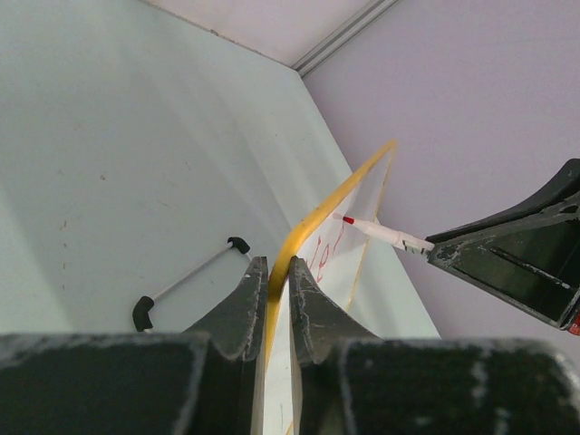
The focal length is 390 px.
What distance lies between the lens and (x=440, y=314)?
0.794 meters

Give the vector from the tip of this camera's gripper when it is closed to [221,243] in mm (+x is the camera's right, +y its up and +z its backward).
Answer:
(-65, -7, -242)

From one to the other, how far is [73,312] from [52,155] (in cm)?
12.3

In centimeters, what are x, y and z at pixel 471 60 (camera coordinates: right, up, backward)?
(33.5, 29.0, -71.8)

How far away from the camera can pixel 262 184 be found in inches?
19.99

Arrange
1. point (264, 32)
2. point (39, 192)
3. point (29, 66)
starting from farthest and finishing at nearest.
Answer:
point (264, 32) → point (29, 66) → point (39, 192)

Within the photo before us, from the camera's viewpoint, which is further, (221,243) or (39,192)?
(221,243)

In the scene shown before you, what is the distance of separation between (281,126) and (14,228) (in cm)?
45.8

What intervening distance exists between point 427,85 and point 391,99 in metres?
0.073

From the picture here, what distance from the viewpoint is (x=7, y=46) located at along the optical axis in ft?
0.998

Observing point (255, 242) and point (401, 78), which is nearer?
point (255, 242)

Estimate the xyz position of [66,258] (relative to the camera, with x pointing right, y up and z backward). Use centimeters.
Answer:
(-15.1, -2.8, -26.1)

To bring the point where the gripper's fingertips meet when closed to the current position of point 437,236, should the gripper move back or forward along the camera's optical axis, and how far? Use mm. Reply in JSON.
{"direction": "forward", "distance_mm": 88}

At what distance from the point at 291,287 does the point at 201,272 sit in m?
0.256

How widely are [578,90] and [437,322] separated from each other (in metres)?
0.486

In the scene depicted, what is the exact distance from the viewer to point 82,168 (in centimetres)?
30.5

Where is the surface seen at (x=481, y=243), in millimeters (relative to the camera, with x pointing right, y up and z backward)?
(111, -15, -227)

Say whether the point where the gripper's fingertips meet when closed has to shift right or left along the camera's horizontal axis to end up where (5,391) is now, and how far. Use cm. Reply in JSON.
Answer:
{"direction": "left", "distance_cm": 2.0}

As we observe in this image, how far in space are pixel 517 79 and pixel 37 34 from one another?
0.719 meters

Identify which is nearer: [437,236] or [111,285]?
[437,236]

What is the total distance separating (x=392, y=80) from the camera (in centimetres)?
78.9

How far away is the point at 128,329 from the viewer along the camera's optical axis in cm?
27.1

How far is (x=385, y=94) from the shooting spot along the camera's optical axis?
798 millimetres

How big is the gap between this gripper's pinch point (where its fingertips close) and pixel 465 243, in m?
0.132

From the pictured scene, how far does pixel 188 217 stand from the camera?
1.220ft

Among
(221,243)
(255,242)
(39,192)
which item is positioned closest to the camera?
(39,192)

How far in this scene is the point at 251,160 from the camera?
51.2 cm
